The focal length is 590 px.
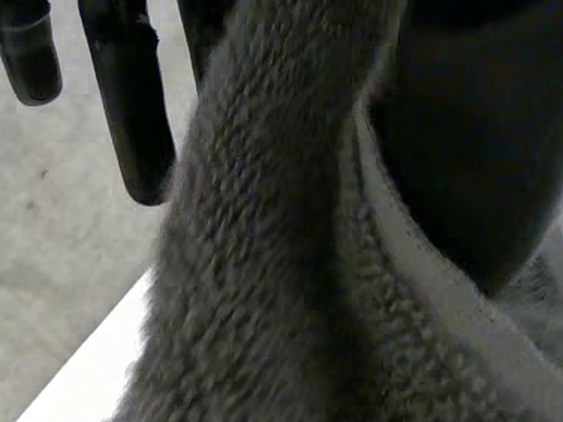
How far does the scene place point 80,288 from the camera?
2.148ft

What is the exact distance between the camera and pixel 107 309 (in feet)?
2.185

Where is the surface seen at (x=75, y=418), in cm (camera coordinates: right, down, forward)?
(-17.8, 18.0, 48.0)

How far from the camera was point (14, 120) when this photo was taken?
64.4cm

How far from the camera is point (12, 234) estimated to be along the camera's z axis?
624mm

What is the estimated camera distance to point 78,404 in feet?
1.643

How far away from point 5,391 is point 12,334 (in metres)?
0.062

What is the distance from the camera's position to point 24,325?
2.017 feet

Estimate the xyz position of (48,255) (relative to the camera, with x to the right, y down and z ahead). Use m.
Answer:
(-0.264, 0.050, 0.641)

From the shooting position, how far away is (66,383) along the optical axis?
57.3cm

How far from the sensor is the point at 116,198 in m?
0.695

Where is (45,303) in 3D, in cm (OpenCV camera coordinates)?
(-26.6, 10.3, 63.1)

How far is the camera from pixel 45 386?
0.614 m
